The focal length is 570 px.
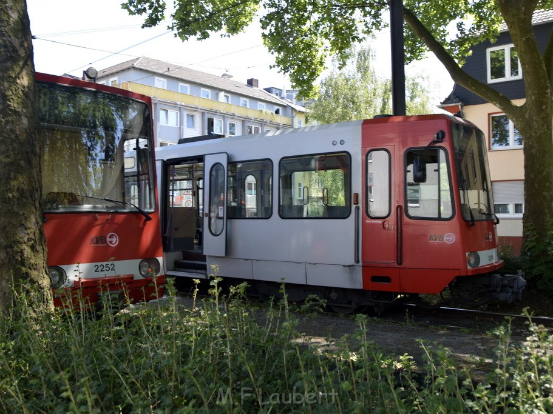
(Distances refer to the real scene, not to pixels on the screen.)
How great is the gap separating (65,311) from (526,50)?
960 centimetres

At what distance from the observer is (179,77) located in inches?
2185

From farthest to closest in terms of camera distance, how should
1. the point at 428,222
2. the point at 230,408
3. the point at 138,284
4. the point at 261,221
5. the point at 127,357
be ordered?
the point at 261,221, the point at 428,222, the point at 138,284, the point at 127,357, the point at 230,408

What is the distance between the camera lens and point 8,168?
4.92 meters

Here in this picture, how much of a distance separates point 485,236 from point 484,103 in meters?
18.4

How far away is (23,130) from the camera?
198 inches

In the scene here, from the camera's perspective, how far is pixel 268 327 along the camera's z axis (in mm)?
4992

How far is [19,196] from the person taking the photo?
497 centimetres

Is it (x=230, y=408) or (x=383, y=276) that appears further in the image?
(x=383, y=276)

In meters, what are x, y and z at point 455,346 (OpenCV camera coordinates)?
(2.18, 1.70, 6.98)

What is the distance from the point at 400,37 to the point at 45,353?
8960mm

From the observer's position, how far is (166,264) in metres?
11.7

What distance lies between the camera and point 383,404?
282cm

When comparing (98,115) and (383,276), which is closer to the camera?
(98,115)

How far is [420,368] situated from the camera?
4933 mm

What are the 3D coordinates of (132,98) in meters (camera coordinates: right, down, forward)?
(-1.87, -1.40, 7.40)

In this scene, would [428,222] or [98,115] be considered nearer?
[98,115]

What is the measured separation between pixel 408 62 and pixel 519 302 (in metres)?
7.63

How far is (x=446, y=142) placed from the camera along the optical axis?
8.44 m

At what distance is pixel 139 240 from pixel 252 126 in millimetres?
54743

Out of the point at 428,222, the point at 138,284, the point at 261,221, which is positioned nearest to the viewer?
the point at 138,284

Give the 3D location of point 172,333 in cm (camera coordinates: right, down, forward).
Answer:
(-66, 81, 367)

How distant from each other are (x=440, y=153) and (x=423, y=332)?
2.62 metres
